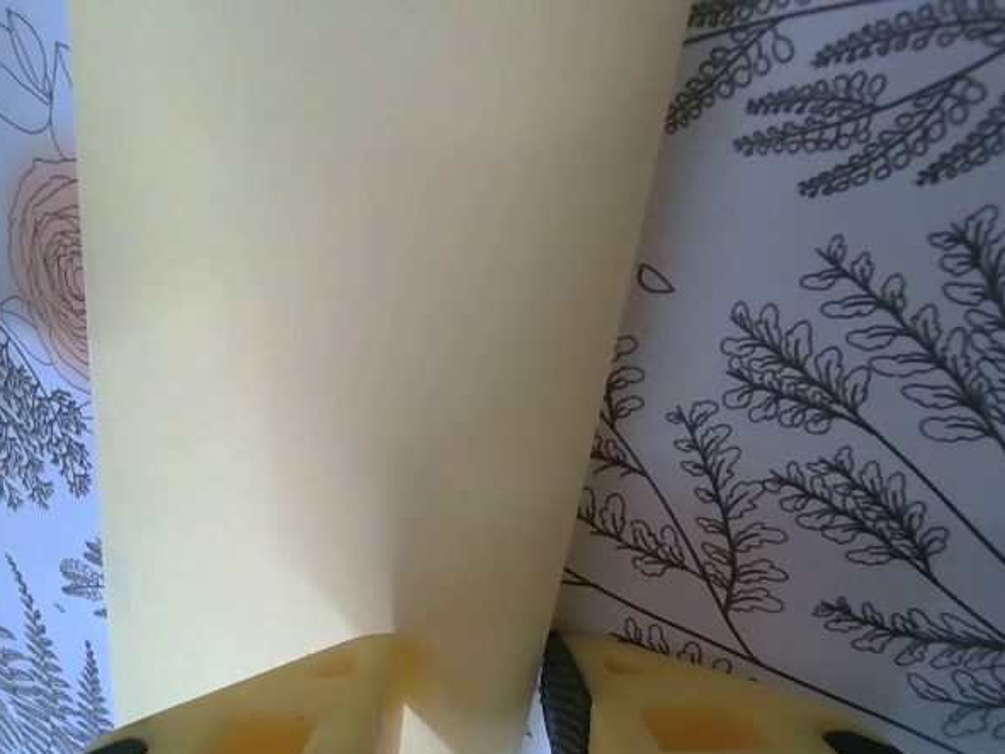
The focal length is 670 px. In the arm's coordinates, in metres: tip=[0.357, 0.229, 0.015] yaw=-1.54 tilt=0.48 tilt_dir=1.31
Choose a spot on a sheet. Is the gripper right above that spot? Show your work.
Sheet: at (368, 341)
Spot straight below the gripper: (481, 660)
Error right in the picture ~ -0.016 m
Error up in the picture ~ 0.045 m
Picture right, in the arm's axes = (cos(yaw), sin(yaw)) = (cos(-1.54), sin(-1.54)) = (0.031, -1.000)
Picture up, in the arm's axes = (-sin(yaw), cos(yaw)) = (1.000, 0.031)
Move = error right * picture right + error up * picture up = -0.016 * (0.031, -1.000) + 0.045 * (1.000, 0.031) = (0.045, 0.017) m
Target = tip + move = (0.357, 0.229) + (0.045, 0.017) = (0.402, 0.246) m
Length of the move = sqrt(0.045**2 + 0.017**2) = 0.048 m
Lined up (within 0.02 m)? 0.048 >= 0.02, so no
